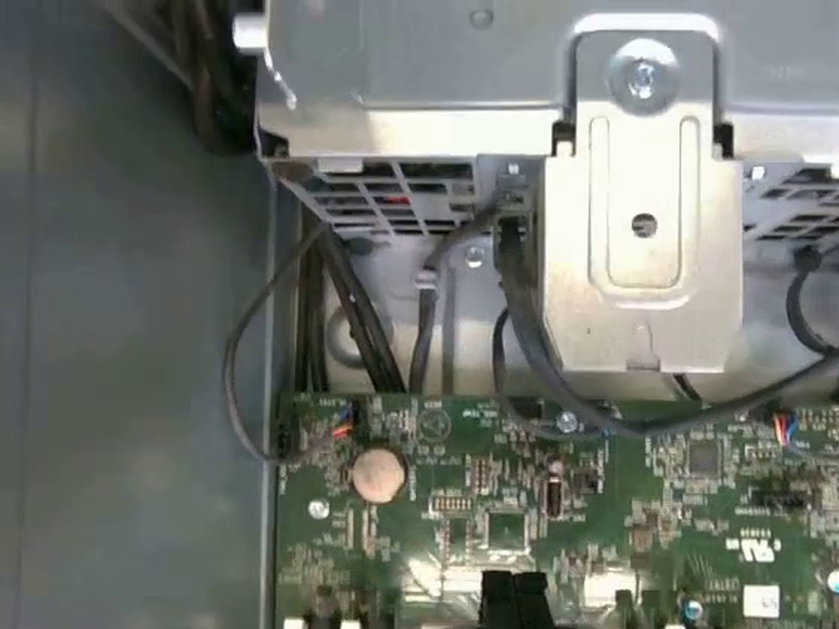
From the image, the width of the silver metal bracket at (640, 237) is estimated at 0.05m.
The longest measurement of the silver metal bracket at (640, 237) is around 0.08m.
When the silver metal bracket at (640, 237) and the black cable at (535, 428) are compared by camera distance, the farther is the black cable.
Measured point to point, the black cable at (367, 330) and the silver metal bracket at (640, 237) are 0.13m apart.
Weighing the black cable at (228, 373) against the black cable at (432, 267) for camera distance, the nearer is the black cable at (228, 373).
